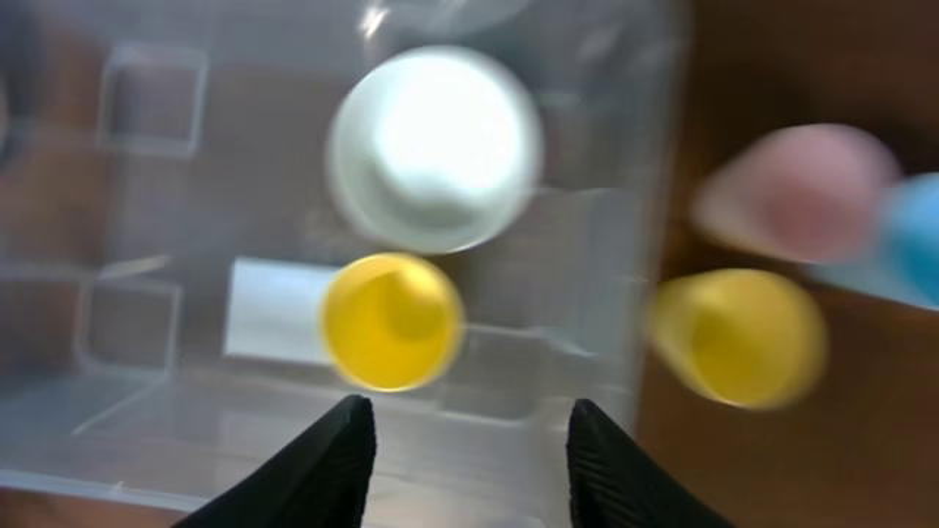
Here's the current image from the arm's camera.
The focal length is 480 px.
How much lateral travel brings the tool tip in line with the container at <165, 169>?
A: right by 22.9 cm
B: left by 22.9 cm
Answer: B
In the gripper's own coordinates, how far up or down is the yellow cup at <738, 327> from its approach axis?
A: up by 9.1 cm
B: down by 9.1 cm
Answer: B
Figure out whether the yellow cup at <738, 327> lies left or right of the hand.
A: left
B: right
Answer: B
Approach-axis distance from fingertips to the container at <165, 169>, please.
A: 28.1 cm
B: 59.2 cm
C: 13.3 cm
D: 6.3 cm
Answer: A
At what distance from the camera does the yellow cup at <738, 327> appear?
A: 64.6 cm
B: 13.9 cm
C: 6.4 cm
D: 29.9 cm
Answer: D
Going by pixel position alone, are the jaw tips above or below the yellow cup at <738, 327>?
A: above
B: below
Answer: B
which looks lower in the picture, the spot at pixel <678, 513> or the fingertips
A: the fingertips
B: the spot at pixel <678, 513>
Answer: B
